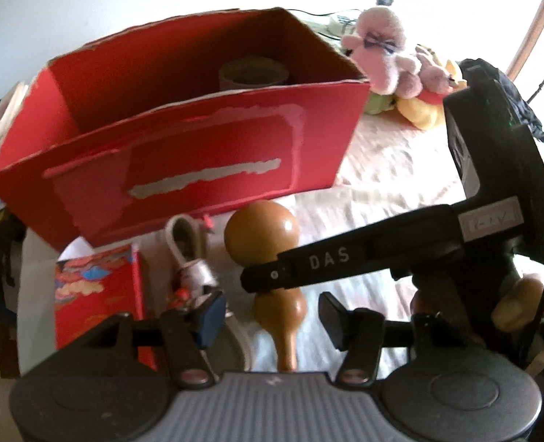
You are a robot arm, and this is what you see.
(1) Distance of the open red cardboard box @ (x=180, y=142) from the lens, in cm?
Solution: About 16.0 cm.
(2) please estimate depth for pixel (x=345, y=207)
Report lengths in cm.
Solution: Close to 26.4 cm.
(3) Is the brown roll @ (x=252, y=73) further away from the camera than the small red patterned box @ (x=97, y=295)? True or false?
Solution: true
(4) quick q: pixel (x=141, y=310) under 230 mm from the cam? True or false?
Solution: true
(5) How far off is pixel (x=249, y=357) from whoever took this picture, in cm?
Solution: Around 17.3 cm.
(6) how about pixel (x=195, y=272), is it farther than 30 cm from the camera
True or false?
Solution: false
